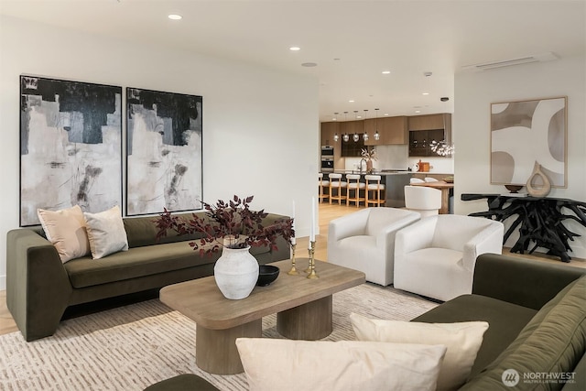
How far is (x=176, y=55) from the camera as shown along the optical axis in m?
5.09

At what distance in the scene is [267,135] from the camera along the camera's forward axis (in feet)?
20.3

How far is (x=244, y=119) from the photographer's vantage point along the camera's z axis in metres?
5.85

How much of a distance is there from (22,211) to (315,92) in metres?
4.46

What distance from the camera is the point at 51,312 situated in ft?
9.86

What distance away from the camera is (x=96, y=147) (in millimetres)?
4414

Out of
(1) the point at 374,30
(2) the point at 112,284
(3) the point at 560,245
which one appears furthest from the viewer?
(3) the point at 560,245

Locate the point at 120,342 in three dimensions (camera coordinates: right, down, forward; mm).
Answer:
(-1202, 1020, 2967)

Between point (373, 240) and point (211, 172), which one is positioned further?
point (211, 172)

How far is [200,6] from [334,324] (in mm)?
2871

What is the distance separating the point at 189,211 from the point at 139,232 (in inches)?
44.9

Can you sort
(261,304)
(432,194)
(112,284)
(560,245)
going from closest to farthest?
(261,304), (112,284), (560,245), (432,194)

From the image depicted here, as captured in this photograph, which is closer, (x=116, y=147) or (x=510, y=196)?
(x=116, y=147)

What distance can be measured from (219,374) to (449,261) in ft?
7.12

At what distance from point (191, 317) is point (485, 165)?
5320 millimetres

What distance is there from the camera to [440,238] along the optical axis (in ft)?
13.7

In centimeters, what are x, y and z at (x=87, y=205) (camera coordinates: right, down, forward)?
(-212, 10, 439)

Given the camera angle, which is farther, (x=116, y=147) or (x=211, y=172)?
(x=211, y=172)

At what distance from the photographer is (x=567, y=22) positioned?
4.08 metres

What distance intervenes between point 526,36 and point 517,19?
2.11 feet

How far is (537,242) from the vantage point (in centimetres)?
560

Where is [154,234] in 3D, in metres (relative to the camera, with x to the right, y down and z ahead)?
(-1.36, 0.39, 4.18)

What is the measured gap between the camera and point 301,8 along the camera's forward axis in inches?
146
